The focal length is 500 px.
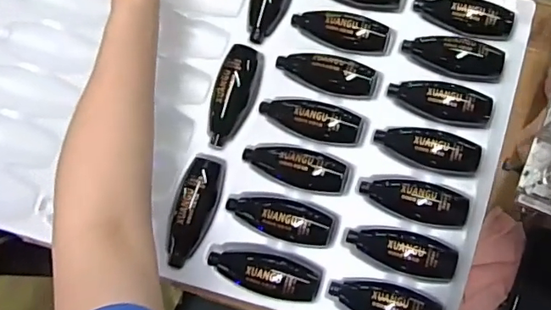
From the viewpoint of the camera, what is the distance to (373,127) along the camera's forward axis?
1.583 feet

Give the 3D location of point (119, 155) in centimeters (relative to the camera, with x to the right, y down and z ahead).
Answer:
(-11.1, 0.0, 39.2)

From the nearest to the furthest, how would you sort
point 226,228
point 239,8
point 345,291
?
point 345,291 < point 226,228 < point 239,8

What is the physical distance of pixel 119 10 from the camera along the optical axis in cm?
43.9

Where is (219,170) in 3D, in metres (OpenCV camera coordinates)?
(-0.051, 0.015, 0.502)

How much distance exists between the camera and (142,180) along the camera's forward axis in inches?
16.10

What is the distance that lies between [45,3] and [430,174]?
44.7cm

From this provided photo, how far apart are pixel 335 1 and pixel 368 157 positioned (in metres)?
0.18

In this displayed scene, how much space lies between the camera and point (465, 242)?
1.434ft

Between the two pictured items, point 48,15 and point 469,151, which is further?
point 48,15

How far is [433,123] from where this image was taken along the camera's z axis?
47.4 cm

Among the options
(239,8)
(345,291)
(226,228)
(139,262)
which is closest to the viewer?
(139,262)

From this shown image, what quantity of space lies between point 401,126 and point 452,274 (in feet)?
0.49

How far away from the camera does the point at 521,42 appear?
0.47 meters

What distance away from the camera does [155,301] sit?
0.36 meters

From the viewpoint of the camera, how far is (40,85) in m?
0.56

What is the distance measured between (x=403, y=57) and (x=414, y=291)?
0.769 feet

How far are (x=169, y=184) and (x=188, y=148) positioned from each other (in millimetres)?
39

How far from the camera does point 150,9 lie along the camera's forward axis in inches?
17.83

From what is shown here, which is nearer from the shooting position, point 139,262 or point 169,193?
point 139,262

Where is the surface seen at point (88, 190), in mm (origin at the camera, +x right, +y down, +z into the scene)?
(-126, 24, 376)

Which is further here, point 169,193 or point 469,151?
point 169,193

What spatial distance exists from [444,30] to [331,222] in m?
0.23
